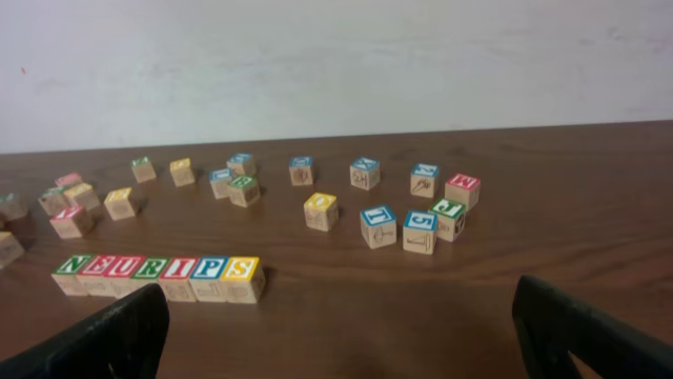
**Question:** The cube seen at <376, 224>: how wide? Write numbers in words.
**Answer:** Thirty-five millimetres.

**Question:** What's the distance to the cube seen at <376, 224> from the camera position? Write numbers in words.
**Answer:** Three hundred forty-eight millimetres.

